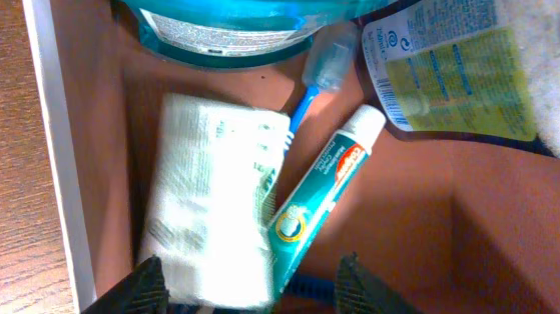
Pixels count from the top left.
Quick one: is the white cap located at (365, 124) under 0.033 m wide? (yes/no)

Yes.

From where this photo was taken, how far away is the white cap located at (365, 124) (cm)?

Approximately 17.0 cm.

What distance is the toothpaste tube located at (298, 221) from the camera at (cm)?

Approximately 16.4 cm.

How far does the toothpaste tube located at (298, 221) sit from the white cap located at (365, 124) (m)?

Approximately 0.062 m.

